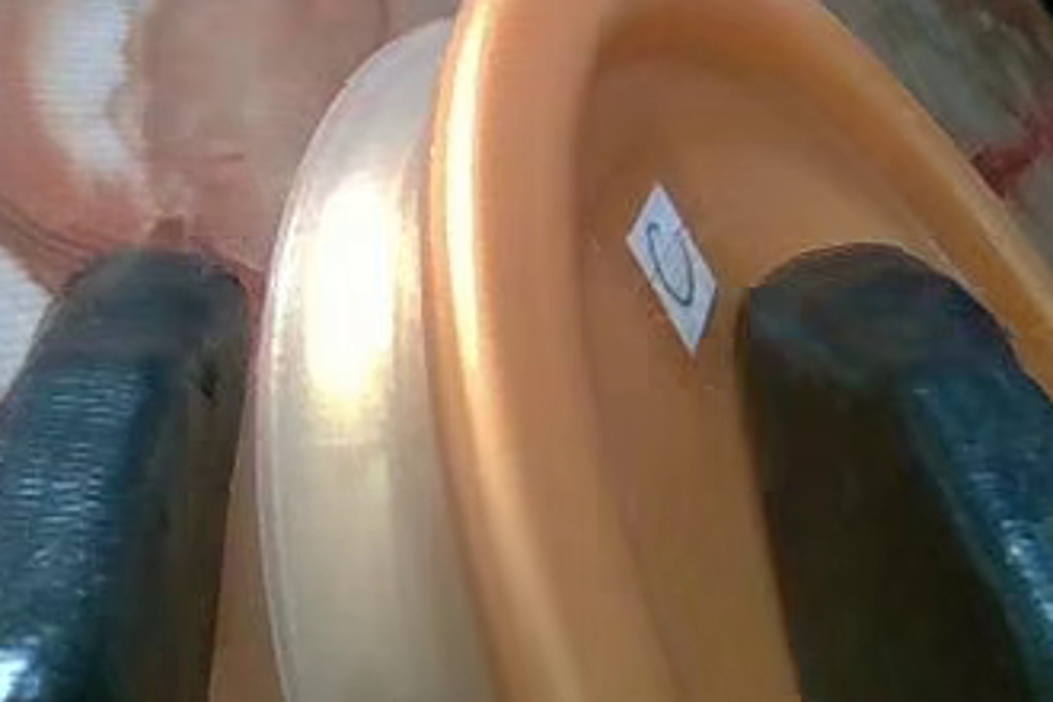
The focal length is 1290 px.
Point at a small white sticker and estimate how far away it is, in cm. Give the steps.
Location: (658, 237)
Edge pixels: (642, 208), (704, 323)
Size in the image = √((704 - 642)² + (323 - 208)²) = 131 px
Real size ≈ 1.2 cm
Depth = focal length × real size / size in the image = 1290 × 1.2 / 131 = 11.8 cm
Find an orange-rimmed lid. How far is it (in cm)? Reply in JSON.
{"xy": [658, 110], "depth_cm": 12.6}
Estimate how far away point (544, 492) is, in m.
0.068
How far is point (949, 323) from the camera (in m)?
0.082
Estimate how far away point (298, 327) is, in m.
0.090
